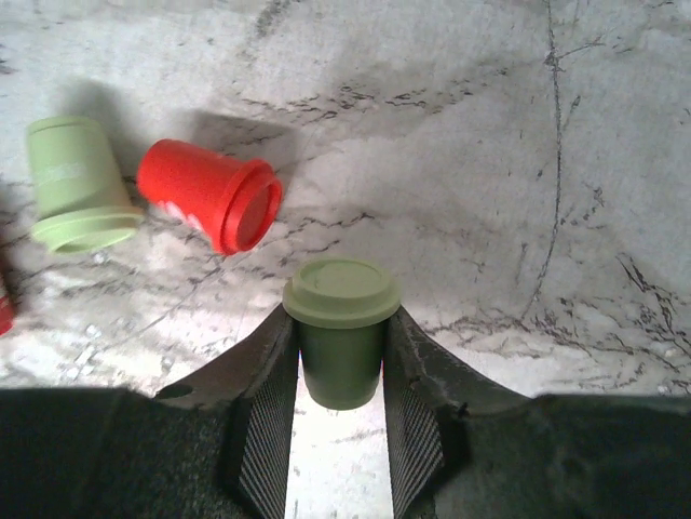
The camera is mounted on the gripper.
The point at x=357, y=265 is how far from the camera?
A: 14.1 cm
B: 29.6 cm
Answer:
A
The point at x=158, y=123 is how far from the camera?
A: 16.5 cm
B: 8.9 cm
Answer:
A
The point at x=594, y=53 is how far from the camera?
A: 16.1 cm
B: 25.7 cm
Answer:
A
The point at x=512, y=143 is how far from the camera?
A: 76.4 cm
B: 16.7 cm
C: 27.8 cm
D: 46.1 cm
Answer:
B
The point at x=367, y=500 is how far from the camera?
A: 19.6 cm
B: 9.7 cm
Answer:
A
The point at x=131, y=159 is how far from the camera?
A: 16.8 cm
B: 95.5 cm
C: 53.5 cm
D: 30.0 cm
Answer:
A
